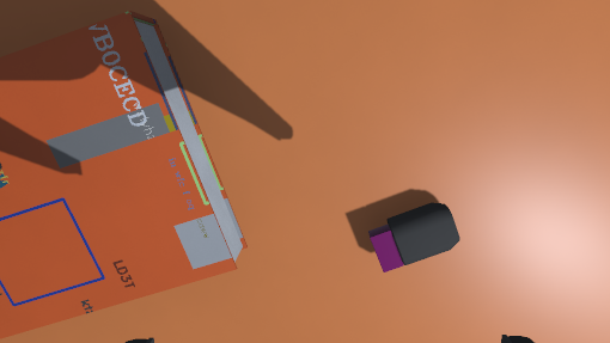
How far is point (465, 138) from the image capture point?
17.7 centimetres

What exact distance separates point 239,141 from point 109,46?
67mm

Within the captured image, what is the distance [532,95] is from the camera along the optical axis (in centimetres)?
17.0

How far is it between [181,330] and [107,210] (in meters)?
0.086

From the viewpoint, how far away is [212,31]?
0.174 m

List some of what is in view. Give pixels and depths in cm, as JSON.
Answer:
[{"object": "plug", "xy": [414, 236], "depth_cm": 17.3}, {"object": "book", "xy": [79, 183], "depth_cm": 17.0}]

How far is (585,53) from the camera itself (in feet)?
0.539

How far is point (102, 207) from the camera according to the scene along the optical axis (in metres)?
0.172

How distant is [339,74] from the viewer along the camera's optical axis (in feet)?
0.573

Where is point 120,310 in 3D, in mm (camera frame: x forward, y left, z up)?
(213, 103, -78)

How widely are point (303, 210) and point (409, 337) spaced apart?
97 mm

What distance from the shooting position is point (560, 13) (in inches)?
6.35

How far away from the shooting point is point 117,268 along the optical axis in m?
0.179

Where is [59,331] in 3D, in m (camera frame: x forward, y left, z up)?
(0.219, 0.140, -0.091)

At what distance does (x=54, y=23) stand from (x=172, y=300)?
0.494ft
